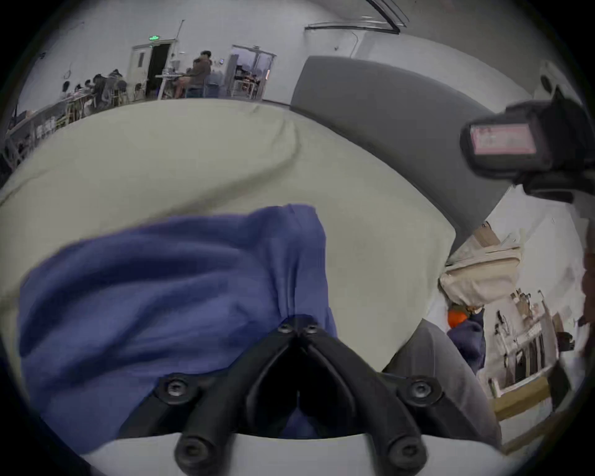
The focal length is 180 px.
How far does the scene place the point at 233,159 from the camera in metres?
0.274

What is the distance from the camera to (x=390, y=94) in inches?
22.19

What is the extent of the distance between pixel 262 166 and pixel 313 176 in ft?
0.323

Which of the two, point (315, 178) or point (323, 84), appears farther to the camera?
point (323, 84)

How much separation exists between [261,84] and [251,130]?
24.275 feet

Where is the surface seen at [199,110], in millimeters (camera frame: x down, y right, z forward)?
(-516, -397, 515)

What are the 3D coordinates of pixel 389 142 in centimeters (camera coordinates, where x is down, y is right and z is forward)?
(-43.9, 41.7, 66.1)

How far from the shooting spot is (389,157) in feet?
2.249

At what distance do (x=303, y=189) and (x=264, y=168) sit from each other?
0.077 meters

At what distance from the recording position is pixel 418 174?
597mm

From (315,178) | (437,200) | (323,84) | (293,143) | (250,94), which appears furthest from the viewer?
(250,94)

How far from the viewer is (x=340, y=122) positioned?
844mm

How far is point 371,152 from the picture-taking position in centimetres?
75.1

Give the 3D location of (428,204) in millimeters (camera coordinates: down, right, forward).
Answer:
(-125, 479, 524)

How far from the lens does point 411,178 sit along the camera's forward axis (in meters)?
0.628

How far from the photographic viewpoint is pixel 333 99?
823 millimetres

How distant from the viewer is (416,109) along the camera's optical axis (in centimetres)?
50.4

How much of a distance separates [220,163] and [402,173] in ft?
2.396

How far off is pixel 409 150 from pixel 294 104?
959 mm

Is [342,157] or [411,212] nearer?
[411,212]

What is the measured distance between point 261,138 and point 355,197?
10.87 inches

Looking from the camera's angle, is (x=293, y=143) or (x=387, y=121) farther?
(x=387, y=121)

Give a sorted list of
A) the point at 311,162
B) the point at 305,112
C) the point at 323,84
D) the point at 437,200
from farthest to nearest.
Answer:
the point at 305,112 > the point at 323,84 > the point at 437,200 > the point at 311,162
